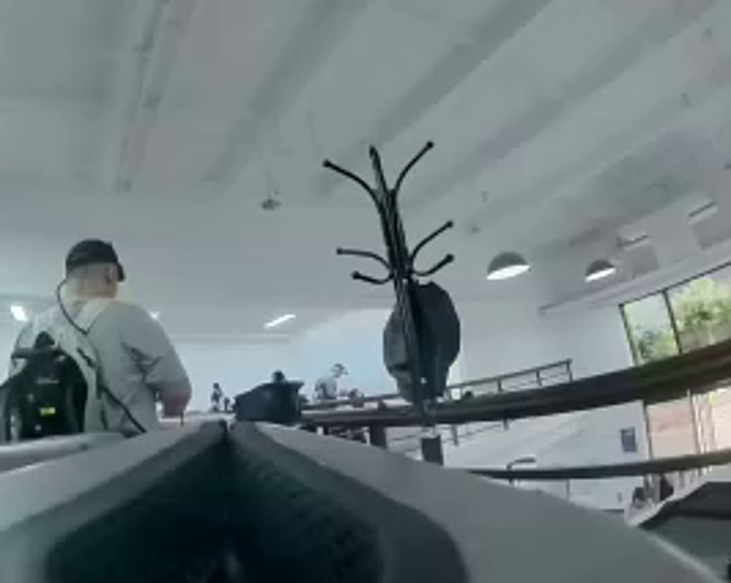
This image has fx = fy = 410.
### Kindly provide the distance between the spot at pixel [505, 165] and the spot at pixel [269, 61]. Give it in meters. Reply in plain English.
Best guess: 3.56 m.

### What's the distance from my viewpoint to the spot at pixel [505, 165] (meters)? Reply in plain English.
Around 5.51 m.

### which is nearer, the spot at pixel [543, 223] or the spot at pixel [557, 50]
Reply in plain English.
the spot at pixel [557, 50]

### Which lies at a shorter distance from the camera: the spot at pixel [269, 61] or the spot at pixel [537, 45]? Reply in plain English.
Pretty sure it's the spot at pixel [269, 61].

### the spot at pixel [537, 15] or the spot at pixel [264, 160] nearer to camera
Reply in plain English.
the spot at pixel [537, 15]

